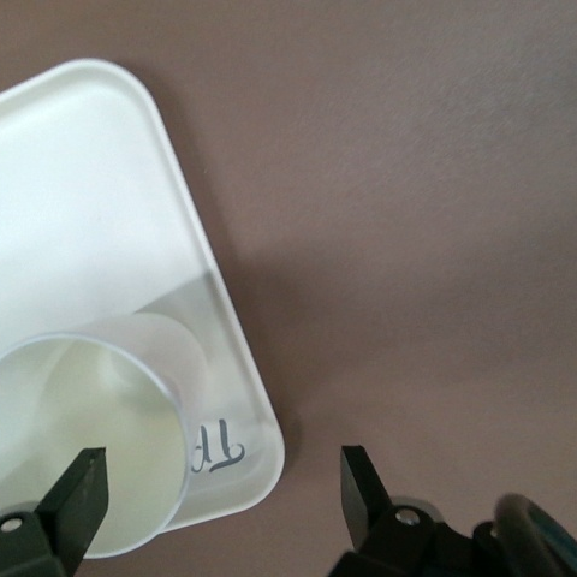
**In the direction the gripper is pointing, how far off is the tray @ (x=36, y=213)?**
6.2 centimeters

**Robot, how far forward along the approach axis is the cup @ (x=113, y=384) from your fingertips?**
6.1 centimeters

**What planar move lines the claw up with the cup @ (x=113, y=384), no forward motion?**
5.6 centimeters to the left, then 0.8 centimeters up

**Could you work out how far sideways the hand needs to shift to line up with the tray @ (x=36, y=213)?**
8.9 centimeters to the left

